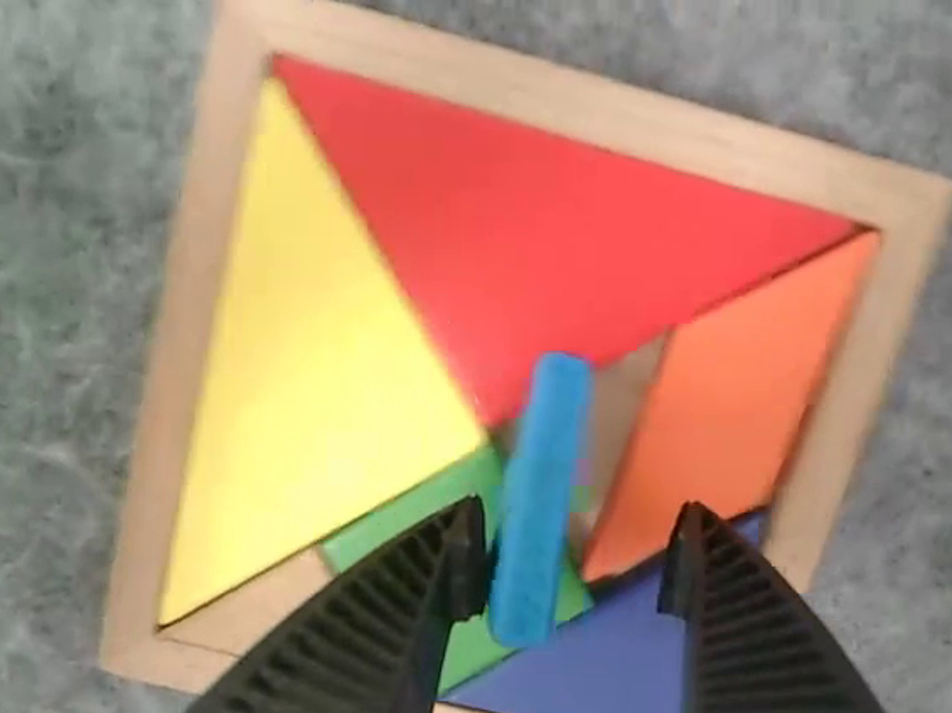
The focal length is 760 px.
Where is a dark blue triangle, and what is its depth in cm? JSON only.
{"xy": [612, 664], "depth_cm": 13.9}
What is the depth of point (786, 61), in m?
0.128
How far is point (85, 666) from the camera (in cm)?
14.9
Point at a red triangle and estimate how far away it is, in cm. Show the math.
Location: (546, 219)
Edge pixels: (485, 420), (567, 139)
Apparent size = sqrt((567 - 485)**2 + (420 - 139)**2) = 293 px
True size ~ 4.8 cm
Depth = focal length * true size / apparent size = 760 * 4.8 / 293 = 12.5 cm
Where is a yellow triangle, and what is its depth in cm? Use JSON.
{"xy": [319, 371], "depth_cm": 13.0}
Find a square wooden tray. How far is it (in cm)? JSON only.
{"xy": [177, 336], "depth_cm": 13.1}
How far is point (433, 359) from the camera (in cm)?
12.9
